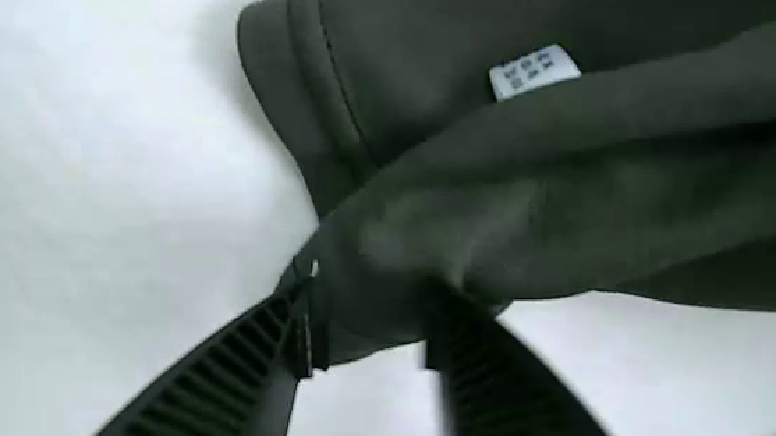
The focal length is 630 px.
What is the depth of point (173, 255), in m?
0.16
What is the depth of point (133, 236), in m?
0.16
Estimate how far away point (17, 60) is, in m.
0.14
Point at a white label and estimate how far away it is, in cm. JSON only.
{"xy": [549, 66], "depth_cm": 13.2}
